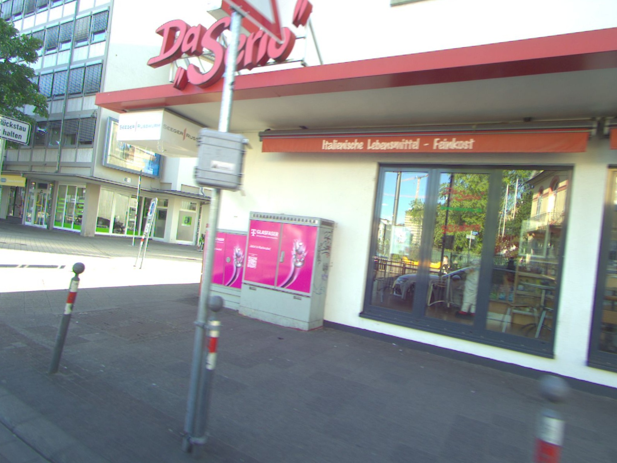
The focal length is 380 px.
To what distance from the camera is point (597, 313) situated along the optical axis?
14.7 ft

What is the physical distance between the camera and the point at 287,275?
20.2ft

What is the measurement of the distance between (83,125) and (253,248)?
2249 centimetres

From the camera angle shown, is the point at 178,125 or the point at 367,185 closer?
the point at 367,185

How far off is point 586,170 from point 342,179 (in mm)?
3357

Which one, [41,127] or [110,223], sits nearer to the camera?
[110,223]

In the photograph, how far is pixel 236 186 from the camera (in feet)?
7.81

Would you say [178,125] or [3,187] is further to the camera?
[3,187]

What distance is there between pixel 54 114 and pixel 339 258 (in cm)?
2697

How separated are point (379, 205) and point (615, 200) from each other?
9.99 ft

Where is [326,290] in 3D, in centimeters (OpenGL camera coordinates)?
(30, -95, -630)

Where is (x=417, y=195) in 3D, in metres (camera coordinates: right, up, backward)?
(4.46, 1.43, -15.49)

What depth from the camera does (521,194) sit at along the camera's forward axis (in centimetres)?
1238

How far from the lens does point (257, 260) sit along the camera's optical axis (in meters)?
6.48

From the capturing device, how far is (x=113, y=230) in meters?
24.2

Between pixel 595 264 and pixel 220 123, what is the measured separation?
4693 millimetres

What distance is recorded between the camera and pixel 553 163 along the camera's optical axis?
484 cm

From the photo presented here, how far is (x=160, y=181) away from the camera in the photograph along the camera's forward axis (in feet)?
87.4

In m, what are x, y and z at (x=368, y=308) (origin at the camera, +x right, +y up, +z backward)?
(0.96, -1.18, -5.95)

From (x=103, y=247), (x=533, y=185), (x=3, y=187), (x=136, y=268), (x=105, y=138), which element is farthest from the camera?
(x=3, y=187)

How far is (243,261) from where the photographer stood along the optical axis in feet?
22.3

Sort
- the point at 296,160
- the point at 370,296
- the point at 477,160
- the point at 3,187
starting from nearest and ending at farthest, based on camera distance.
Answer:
the point at 477,160
the point at 370,296
the point at 296,160
the point at 3,187

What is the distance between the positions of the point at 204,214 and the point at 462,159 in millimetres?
23650
